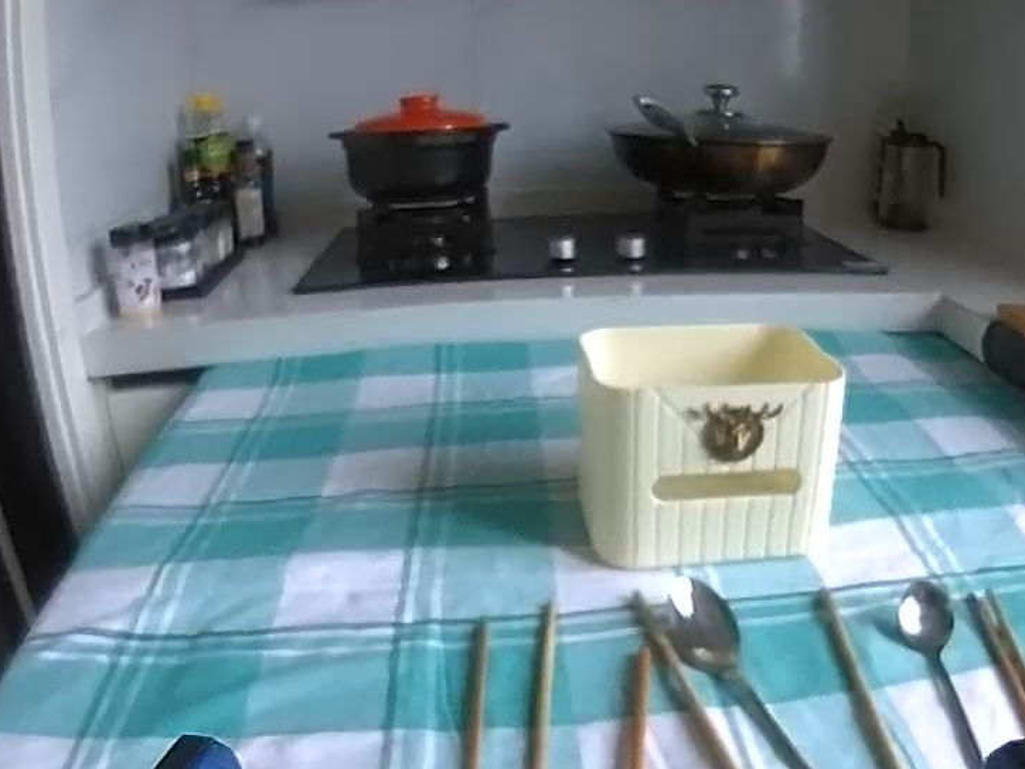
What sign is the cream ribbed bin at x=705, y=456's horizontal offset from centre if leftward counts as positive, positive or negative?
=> negative
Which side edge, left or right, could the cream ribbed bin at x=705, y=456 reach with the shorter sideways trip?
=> right
